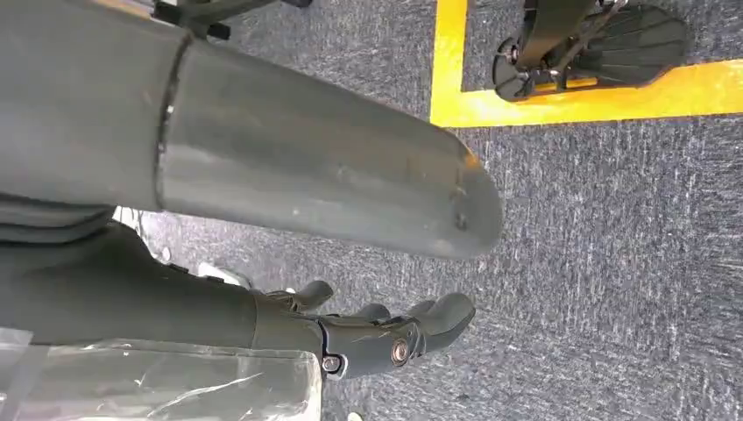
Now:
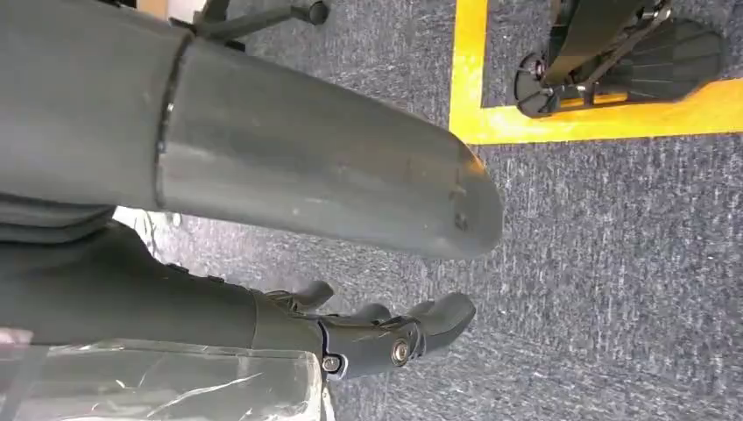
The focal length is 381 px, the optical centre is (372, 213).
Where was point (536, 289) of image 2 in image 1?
[512, 267]
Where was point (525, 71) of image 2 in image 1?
[502, 55]
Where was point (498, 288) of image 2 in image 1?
[476, 267]
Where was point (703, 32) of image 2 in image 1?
[667, 19]
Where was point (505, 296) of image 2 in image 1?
[482, 273]
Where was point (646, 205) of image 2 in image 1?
[613, 185]
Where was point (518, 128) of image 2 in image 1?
[496, 112]
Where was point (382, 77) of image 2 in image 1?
[366, 61]
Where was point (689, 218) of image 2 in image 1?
[651, 197]
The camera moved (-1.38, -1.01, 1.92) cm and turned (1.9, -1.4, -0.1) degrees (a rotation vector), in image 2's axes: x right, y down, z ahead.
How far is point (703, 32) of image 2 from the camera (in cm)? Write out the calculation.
Same point in image 1: (667, 19)
Lens distortion: small
Without the rotation = (667, 19) rotated by (-1.9, 1.4, 0.1) degrees = (678, 32)
Parallax in x = 678 − 703 = -25 px
Pixels from centre = 678 − 372 = 306 px
Depth = (focal length × move right − pixels from centre × move ahead) / parallax = (381 × (-1.38) − 306 × 1.92) / (-25) = (-525.78 − 587.52) / (-25) = -1113.3 / (-25) = 44.5 cm
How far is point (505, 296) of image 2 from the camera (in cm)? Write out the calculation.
Same point in image 1: (482, 273)
Lens distortion: small
Without the rotation = (482, 273) rotated by (-1.9, 1.4, 0.1) degrees = (493, 287)
Parallax in x = 493 − 505 = -12 px
Pixels from centre = 493 − 372 = 121 px
Depth = (focal length × move right − pixels from centre × move ahead) / parallax = (381 × (-1.38) − 121 × 1.92) / (-12) = (-525.78 − 232.32) / (-12) = -758.1 / (-12) = 63.2 cm
